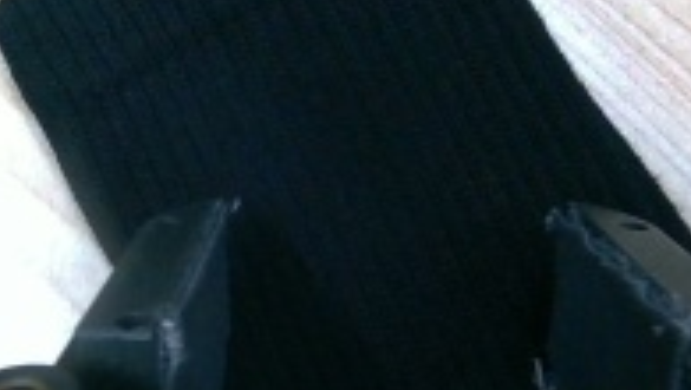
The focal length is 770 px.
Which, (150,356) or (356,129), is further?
(356,129)

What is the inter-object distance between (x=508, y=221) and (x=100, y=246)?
5.4 cm

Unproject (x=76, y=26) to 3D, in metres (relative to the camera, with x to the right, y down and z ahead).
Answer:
(-0.036, -0.023, 0.103)

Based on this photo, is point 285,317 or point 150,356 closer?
point 150,356

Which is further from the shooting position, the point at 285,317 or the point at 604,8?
the point at 604,8

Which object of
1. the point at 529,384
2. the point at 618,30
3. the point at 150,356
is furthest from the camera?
the point at 618,30

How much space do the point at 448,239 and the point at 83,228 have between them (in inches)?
2.03

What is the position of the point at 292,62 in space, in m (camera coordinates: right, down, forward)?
(-0.007, -0.017, 0.100)

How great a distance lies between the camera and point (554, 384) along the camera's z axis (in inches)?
3.53

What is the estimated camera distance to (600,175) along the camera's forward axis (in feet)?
0.327

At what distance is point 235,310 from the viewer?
93 millimetres

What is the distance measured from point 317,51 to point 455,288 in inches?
1.38

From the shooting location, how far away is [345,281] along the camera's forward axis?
0.094 metres

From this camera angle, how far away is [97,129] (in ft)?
0.319

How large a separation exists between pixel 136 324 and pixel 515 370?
0.152 feet

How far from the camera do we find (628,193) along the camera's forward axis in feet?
0.340

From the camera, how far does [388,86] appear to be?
10.0cm

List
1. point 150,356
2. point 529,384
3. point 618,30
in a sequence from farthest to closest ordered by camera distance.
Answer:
1. point 618,30
2. point 529,384
3. point 150,356

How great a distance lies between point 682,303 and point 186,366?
0.151ft

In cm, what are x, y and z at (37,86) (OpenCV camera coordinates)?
(-4.4, -1.5, 10.9)

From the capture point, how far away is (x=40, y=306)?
0.109m

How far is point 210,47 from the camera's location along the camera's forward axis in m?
0.099

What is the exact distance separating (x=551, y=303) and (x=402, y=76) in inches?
1.33
